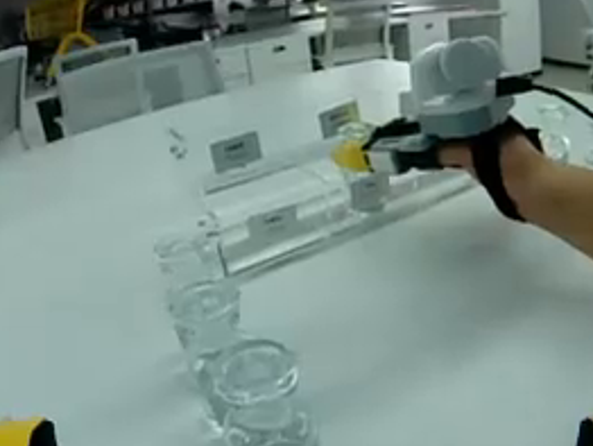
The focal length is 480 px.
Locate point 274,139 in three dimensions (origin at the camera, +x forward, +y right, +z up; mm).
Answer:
(475, -22, 84)

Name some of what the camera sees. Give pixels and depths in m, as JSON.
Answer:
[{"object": "rack", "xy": [290, 209], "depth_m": 0.454}]

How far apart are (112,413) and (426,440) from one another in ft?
0.684

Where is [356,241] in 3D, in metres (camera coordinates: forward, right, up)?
(0.469, 0.059, -0.018)

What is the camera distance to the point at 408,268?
1.361ft

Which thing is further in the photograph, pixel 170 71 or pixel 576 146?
pixel 170 71

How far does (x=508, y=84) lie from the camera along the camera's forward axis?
1.110 feet

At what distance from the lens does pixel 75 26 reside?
2.325 m

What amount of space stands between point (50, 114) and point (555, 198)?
2.466 metres

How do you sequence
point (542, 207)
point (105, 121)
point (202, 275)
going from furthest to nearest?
point (105, 121)
point (542, 207)
point (202, 275)

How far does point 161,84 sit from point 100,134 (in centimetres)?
26.5

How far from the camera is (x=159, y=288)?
1.433ft

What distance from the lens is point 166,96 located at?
4.085 feet

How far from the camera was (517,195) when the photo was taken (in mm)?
351

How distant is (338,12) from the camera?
2.755m

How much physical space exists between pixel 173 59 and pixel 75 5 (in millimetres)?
1585

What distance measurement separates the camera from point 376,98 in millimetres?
999

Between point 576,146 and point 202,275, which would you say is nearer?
point 202,275
